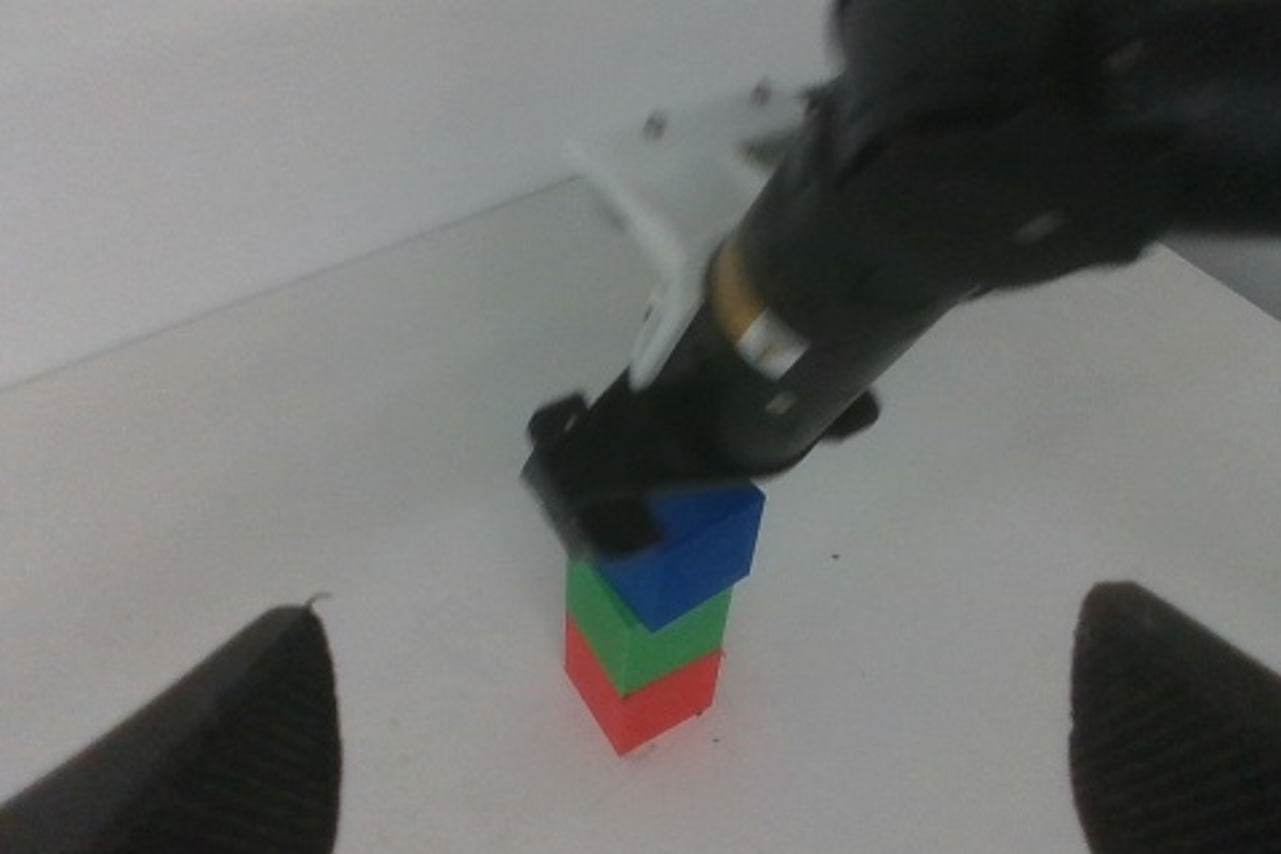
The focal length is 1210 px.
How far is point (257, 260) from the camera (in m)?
0.70
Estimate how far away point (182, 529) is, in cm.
60.0
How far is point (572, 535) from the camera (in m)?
0.37
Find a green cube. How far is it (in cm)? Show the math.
Position in the image: (639, 652)
Endpoints: (577, 623), (716, 650)
Apparent span = sqrt((716 - 577)^2 + (650 - 623)^2) = 142 px
True span: about 5.9 cm
Distance = focal length * true span / apparent span = 1210 * 5.9 / 142 = 50.3 cm
